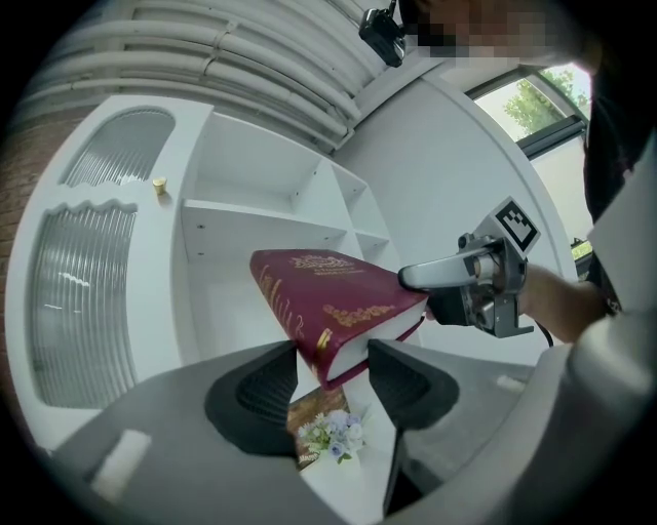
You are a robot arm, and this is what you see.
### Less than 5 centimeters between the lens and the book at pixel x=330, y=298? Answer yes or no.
no

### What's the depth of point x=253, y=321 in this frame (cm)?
about 39.1 centimeters

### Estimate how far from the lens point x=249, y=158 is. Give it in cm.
about 40.7 centimeters

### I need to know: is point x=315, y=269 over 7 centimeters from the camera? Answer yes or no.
yes

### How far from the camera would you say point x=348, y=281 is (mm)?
about 139 millimeters

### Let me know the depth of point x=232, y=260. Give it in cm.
about 38.9 centimeters

